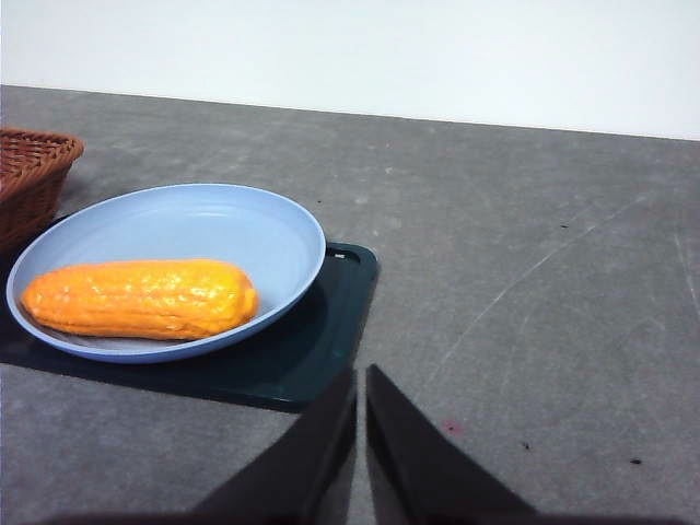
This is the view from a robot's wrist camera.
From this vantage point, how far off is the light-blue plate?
410 mm.
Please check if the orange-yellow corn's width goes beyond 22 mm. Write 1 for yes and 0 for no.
1
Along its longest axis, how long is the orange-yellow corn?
138 mm.
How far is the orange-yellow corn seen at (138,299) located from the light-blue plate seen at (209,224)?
142 mm.
